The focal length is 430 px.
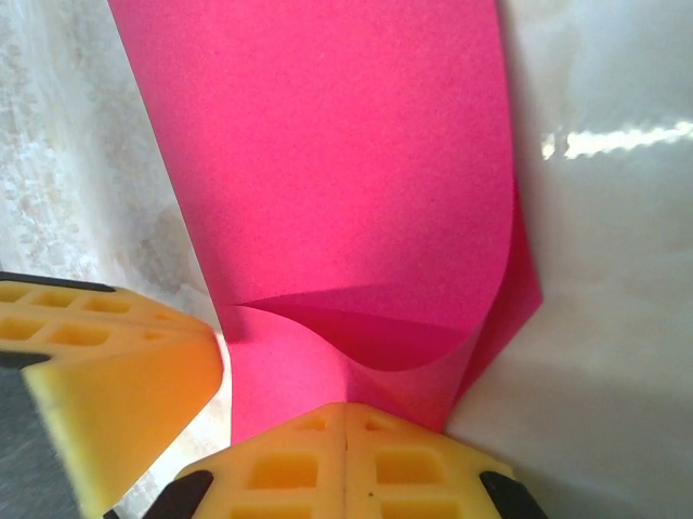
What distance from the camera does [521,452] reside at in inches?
2.50

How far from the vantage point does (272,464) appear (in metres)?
0.071

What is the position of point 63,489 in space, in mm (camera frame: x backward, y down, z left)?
(-76, 40, 51)

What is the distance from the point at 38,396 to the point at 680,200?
9.5cm

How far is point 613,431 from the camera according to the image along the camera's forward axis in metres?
0.053

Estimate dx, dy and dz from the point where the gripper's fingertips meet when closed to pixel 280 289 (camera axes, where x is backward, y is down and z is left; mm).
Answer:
(-1, -30, 15)

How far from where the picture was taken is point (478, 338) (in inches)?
2.45

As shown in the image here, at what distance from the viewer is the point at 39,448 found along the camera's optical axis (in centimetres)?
7.2

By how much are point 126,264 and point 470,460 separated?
0.151 meters

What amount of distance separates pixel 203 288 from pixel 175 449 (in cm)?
10.8

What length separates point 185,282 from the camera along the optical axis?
13.2 centimetres

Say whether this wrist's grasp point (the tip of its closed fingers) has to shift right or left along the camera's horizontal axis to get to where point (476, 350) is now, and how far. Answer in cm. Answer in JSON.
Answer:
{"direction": "right", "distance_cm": 1.9}

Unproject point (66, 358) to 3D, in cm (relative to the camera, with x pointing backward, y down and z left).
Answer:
(-7.6, 1.7, 5.0)

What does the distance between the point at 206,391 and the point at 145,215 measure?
0.069 m

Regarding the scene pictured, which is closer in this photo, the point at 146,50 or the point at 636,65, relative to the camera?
the point at 636,65

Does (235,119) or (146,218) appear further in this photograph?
(146,218)

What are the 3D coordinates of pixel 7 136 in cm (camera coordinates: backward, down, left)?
(-25.7, -7.8, 20.8)

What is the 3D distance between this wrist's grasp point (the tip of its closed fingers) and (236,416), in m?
0.053

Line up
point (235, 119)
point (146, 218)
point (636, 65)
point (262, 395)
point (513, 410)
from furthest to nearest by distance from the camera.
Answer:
point (146, 218), point (262, 395), point (235, 119), point (513, 410), point (636, 65)

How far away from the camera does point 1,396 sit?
0.227 ft

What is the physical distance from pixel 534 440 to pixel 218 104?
8.7 cm

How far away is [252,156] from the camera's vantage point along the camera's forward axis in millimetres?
88

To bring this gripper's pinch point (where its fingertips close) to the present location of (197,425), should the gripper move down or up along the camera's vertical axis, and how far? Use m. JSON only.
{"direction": "down", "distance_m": 0.026}

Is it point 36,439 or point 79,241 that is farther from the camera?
point 79,241

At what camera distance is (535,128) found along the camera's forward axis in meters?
0.050

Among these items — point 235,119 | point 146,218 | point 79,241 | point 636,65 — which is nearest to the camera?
point 636,65

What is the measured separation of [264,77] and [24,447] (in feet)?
0.251
